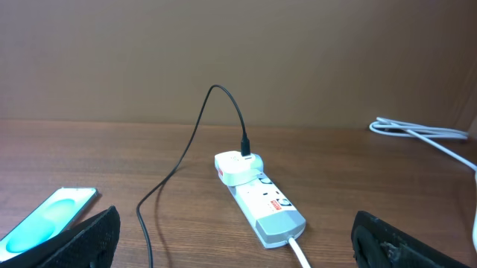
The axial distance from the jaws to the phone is 18.6 cm.
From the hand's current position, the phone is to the left.
